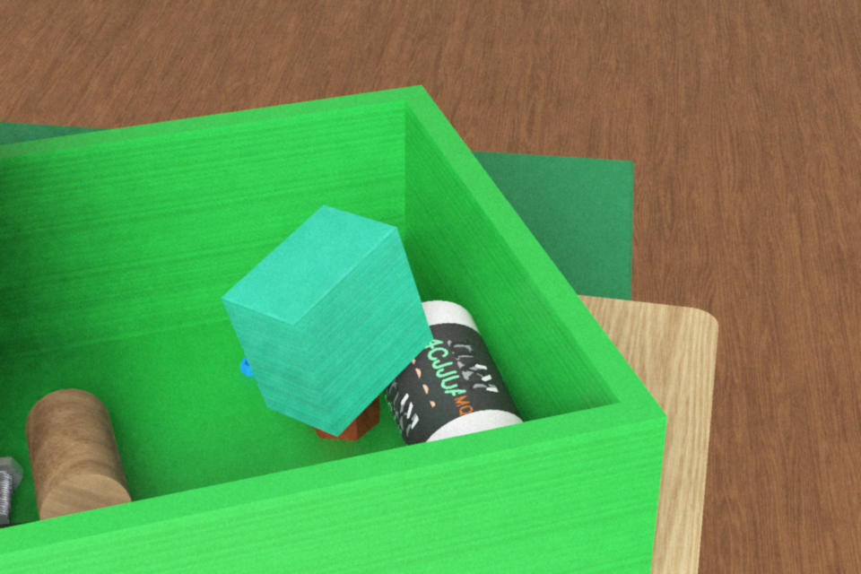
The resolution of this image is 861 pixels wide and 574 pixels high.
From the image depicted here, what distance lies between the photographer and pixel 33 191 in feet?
2.748

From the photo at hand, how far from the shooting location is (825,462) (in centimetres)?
212.5

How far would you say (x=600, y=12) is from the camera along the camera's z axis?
3.267 m

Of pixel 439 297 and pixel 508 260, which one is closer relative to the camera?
pixel 508 260

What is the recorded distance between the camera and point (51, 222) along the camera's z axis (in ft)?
2.789

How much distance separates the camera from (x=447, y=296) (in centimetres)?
86.5

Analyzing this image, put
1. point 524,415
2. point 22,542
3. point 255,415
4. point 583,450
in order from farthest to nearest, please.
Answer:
point 255,415
point 524,415
point 583,450
point 22,542

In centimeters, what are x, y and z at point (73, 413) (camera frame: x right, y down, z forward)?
(-16.0, 5.7, 76.3)

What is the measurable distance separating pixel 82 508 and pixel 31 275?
7.14 inches

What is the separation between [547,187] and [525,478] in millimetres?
423

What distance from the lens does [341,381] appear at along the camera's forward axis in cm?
71.0

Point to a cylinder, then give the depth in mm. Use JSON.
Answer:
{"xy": [73, 455], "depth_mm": 730}

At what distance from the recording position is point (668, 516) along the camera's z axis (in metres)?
0.789

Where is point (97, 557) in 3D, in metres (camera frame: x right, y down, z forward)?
(-0.118, 0.096, 0.601)

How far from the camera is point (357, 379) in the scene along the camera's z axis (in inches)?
28.27

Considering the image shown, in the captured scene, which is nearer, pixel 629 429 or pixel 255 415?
pixel 629 429

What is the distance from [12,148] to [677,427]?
0.356 metres

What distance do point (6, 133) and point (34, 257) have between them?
26.9cm
